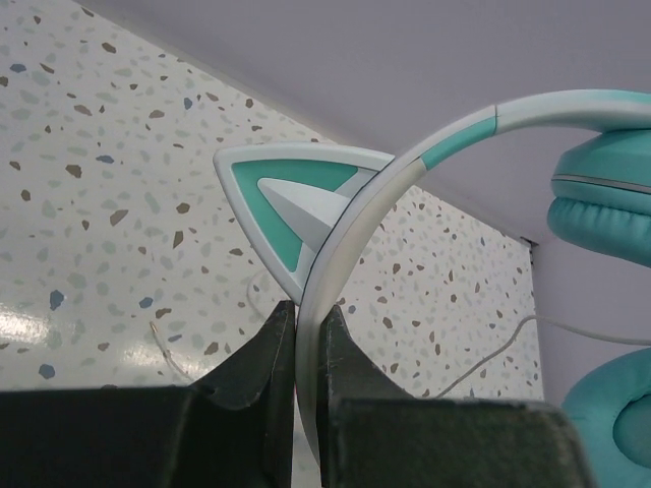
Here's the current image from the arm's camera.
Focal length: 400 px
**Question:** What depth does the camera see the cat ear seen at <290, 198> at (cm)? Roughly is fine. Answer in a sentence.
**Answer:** Relative to the camera, the cat ear seen at <290, 198> sits at a depth of 12 cm.

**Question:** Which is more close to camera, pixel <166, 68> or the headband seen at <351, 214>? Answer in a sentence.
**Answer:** Between the headband seen at <351, 214> and pixel <166, 68>, the nearer to the camera turns out to be the headband seen at <351, 214>.

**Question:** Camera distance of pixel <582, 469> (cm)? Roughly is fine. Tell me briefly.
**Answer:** The range from the camera to pixel <582, 469> is 3 cm.

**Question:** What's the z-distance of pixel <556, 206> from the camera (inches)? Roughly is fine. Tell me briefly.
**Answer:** The camera is separated from pixel <556, 206> by 5 in.

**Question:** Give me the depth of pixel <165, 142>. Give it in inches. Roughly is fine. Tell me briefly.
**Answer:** Pixel <165, 142> sits 22 in from the camera.

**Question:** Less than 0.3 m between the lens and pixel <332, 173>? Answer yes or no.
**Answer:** yes

